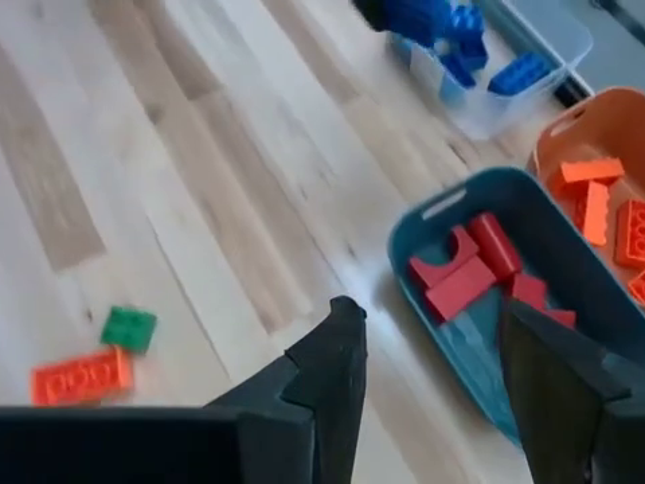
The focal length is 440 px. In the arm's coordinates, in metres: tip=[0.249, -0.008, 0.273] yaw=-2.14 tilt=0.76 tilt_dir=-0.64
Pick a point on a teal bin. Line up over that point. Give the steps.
Teal bin: at (501, 190)
Going straight down, the gripper lands at: (379, 396)
Error right in the picture ~ 0.105 m
Error up in the picture ~ 0.170 m
Picture right, in the arm's axes = (cos(yaw), sin(yaw)) = (cos(-2.14), sin(-2.14)) = (-0.539, -0.842)
Picture up, in the arm's axes = (-sin(yaw), cos(yaw)) = (0.842, -0.539)
Move = error right * picture right + error up * picture up = 0.105 * (-0.539, -0.842) + 0.170 * (0.842, -0.539) = (0.087, -0.180) m
Goal = tip + move = (0.249, -0.008) + (0.087, -0.180) = (0.336, -0.188) m
Length of the move = sqrt(0.087**2 + (-0.180)**2) = 0.200 m
Lined up already (within 0.02 m)? 0.200 >= 0.02, so no
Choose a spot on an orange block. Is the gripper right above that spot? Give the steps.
Orange block: at (86, 378)
Going straight down, the gripper lands at: (379, 396)
Error right in the picture ~ -0.228 m
Error up in the picture ~ 0.008 m
Picture right, in the arm's axes = (cos(yaw), sin(yaw)) = (cos(-2.14), sin(-2.14)) = (-0.539, -0.842)
Picture up, in the arm's axes = (-sin(yaw), cos(yaw)) = (0.842, -0.539)
Move = error right * picture right + error up * picture up = -0.228 * (-0.539, -0.842) + 0.008 * (0.842, -0.539) = (0.130, 0.188) m
Goal = tip + move = (0.249, -0.008) + (0.130, 0.188) = (0.379, 0.180) m
Length of the move = sqrt(0.130**2 + 0.188**2) = 0.229 m
Lined up (within 0.02 m)? 0.229 >= 0.02, so no
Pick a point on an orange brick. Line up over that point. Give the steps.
Orange brick: at (590, 210)
Going straight down, the gripper lands at: (379, 396)
Error right in the picture ~ 0.197 m
Error up in the picture ~ 0.165 m
Picture right, in the arm's axes = (cos(yaw), sin(yaw)) = (cos(-2.14), sin(-2.14)) = (-0.539, -0.842)
Picture up, in the arm's axes = (-sin(yaw), cos(yaw)) = (0.842, -0.539)
Move = error right * picture right + error up * picture up = 0.197 * (-0.539, -0.842) + 0.165 * (0.842, -0.539) = (0.033, -0.255) m
Goal = tip + move = (0.249, -0.008) + (0.033, -0.255) = (0.282, -0.263) m
Length of the move = sqrt(0.033**2 + (-0.255)**2) = 0.257 m
Lined up already (within 0.02 m)? 0.257 >= 0.02, so no
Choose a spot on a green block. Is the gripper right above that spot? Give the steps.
Green block: at (131, 323)
Going straight down, the gripper lands at: (379, 396)
Error right in the picture ~ -0.206 m
Error up in the picture ~ 0.053 m
Picture right, in the arm's axes = (cos(yaw), sin(yaw)) = (cos(-2.14), sin(-2.14)) = (-0.539, -0.842)
Picture up, in the arm's axes = (-sin(yaw), cos(yaw)) = (0.842, -0.539)
Move = error right * picture right + error up * picture up = -0.206 * (-0.539, -0.842) + 0.053 * (0.842, -0.539) = (0.156, 0.145) m
Goal = tip + move = (0.249, -0.008) + (0.156, 0.145) = (0.405, 0.137) m
Length of the move = sqrt(0.156**2 + 0.145**2) = 0.213 m
Lined up (within 0.02 m)? 0.213 >= 0.02, so no
